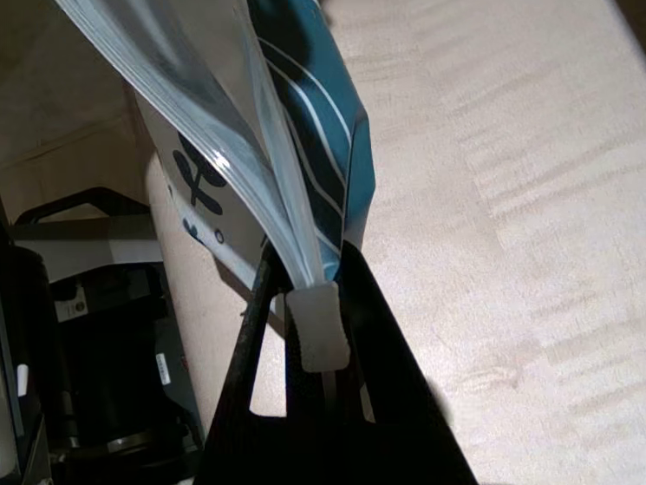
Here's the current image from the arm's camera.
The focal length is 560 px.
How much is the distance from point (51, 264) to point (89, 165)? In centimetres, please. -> 33.7
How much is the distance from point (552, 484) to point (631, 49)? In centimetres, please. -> 16.8
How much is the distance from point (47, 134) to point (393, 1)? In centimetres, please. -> 97.5
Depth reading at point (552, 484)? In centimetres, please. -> 18.9
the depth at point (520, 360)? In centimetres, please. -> 20.2
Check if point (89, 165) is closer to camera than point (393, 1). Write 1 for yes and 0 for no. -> 0
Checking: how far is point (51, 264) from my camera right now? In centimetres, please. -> 72.7
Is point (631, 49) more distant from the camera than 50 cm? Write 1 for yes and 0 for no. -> 0
